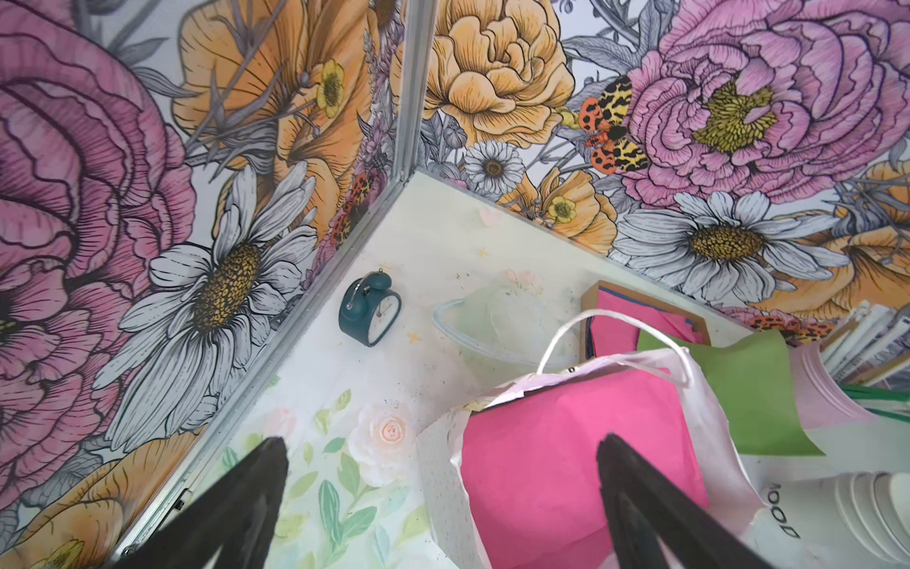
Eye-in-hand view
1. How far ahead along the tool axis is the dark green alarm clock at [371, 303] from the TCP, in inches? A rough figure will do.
~12 in.
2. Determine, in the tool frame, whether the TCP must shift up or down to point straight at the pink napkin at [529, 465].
Down.
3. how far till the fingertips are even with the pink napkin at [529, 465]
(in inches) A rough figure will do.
~4 in.
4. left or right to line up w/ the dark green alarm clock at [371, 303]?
Left.
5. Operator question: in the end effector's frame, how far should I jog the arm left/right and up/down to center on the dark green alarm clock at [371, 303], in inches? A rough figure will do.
4 in to the left, then 6 in down.
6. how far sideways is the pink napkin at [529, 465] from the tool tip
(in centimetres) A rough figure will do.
7 cm to the right.
